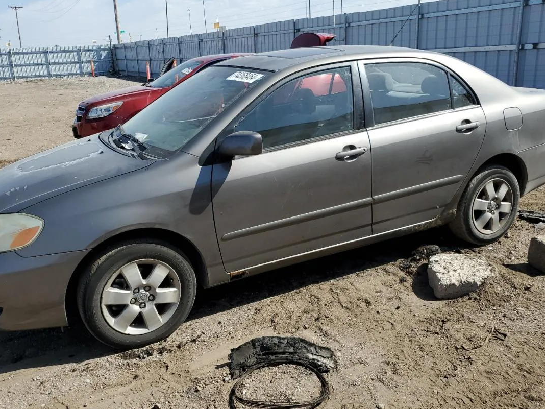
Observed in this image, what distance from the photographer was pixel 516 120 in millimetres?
4401

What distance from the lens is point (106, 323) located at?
3.15 m

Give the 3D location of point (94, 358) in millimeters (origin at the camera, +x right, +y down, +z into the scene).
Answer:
(-1130, 975, 3274)

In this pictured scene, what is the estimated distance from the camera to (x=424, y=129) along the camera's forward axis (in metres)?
3.96

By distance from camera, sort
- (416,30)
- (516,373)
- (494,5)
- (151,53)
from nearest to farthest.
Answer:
(516,373) → (494,5) → (416,30) → (151,53)

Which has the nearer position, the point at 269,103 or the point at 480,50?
the point at 269,103

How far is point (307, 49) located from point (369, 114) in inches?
34.6

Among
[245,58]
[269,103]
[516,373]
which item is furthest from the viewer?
[245,58]

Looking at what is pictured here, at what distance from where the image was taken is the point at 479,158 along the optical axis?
4.22m

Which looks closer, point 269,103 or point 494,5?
point 269,103

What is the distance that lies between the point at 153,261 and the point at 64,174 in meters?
0.85

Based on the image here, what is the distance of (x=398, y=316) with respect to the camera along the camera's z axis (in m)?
3.59

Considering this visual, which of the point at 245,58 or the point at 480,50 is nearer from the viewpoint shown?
the point at 245,58

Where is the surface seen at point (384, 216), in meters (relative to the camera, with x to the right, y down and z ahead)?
(0.85, 0.09, 3.94)

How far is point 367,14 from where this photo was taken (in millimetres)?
15907

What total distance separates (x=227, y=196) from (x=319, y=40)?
720 cm

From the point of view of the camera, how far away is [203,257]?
336 cm

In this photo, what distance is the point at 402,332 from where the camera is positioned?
11.2 feet

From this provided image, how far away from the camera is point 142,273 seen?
10.6 ft

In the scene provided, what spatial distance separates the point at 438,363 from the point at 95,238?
213 cm

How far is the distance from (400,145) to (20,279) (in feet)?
8.86

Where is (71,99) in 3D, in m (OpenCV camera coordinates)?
(-8.32, -4.35, 21.15)

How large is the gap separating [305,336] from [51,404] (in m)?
1.55
